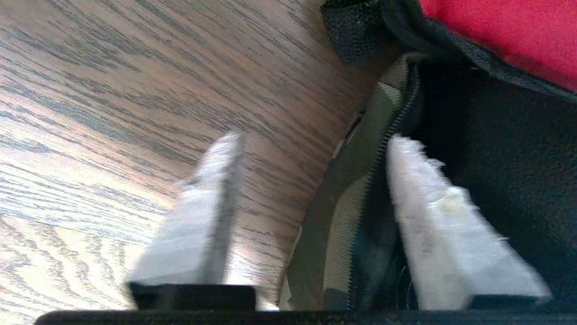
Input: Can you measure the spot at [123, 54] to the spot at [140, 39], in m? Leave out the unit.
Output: 0.011
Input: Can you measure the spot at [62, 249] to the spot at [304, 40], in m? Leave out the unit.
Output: 0.184
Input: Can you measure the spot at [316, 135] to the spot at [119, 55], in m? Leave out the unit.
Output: 0.113
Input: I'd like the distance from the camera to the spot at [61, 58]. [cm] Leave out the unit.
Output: 12.7
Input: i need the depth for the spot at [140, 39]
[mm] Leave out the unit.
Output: 132
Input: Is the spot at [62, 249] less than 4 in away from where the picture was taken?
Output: No
